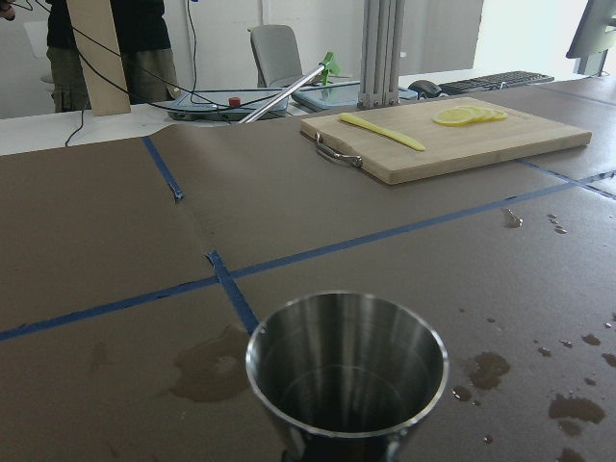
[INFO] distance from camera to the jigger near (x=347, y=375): 19.5cm
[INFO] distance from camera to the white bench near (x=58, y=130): 105.0cm
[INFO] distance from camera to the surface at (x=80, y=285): 33.3cm
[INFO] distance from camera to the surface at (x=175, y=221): 42.1cm
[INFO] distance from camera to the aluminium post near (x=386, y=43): 72.7cm
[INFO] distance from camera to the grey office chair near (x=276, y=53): 210.1cm
